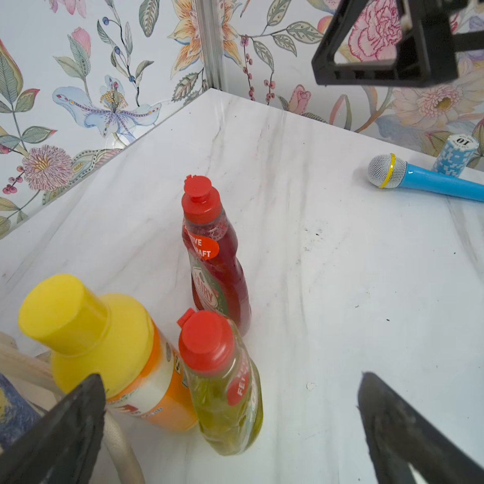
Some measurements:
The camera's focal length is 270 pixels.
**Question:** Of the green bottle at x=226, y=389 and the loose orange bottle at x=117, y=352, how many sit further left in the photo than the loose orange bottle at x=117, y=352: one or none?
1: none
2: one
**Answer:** 1: none

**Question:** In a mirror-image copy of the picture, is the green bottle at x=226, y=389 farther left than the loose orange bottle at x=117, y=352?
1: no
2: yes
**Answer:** 2: yes

